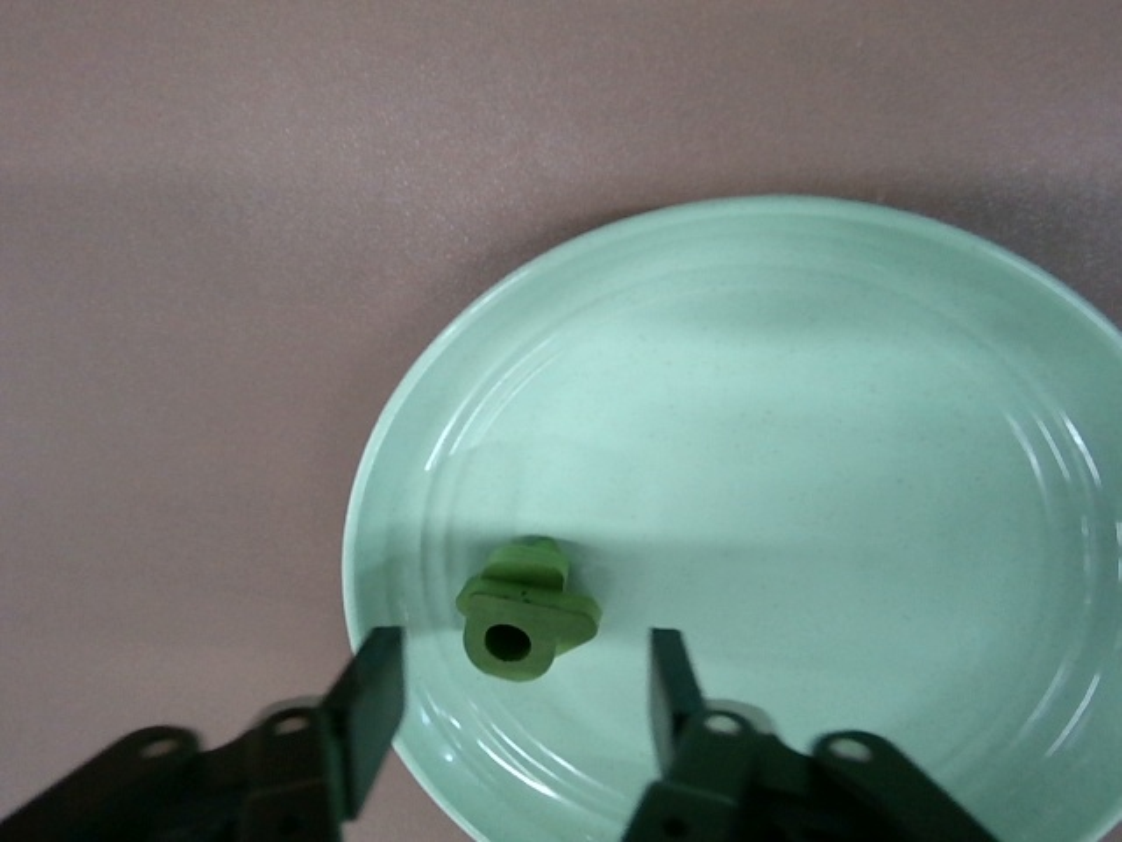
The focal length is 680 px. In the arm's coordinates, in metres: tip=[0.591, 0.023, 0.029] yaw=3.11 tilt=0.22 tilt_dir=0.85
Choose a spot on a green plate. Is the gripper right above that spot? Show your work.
Green plate: pixel (812, 430)
Spot straight below the gripper: (531, 663)
Error right in the image: about 0.069 m
Error up in the image: about 0.057 m
Image right, in the arm's axes = (cos(yaw), sin(yaw)) = (cos(3.11), sin(3.11)) = (-1.000, 0.032)
Image up, in the arm's axes = (-sin(yaw), cos(yaw)) = (-0.032, -1.000)
Move = error right * image right + error up * image up = 0.069 * (-1.000, 0.032) + 0.057 * (-0.032, -1.000) = (-0.071, -0.055) m
Goal = tip + move = (0.591, 0.023) + (-0.071, -0.055) = (0.520, -0.032) m
Distance to move = sqrt((-0.071)^2 + (-0.055)^2) = 0.090 m
Lined up (within 0.02 m)? 0.090 >= 0.02, so no
